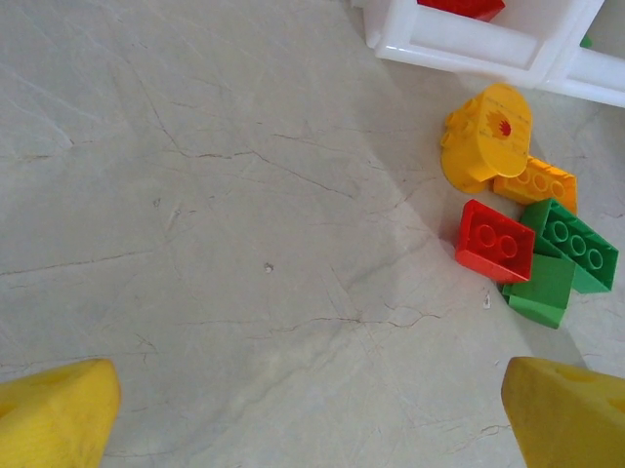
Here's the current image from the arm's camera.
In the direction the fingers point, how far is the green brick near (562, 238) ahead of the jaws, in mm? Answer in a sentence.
The forward distance from the fingertips along the gripper's axis to the green brick near (562, 238) is 143 mm.
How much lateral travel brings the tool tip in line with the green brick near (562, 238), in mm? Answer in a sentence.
To line the gripper up with the green brick near (562, 238), it needs to move 159 mm right.
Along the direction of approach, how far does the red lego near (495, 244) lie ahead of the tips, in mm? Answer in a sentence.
Projected onto the approach axis, the distance from the fingertips to the red lego near (495, 244) comes to 124 mm.
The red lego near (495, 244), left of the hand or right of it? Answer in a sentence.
To reach the red lego near (495, 244), the hand has to go right.
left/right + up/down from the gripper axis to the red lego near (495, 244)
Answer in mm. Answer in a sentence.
The alignment correction needed for the red lego near (495, 244) in the gripper's frame is 106 mm right and 27 mm down.
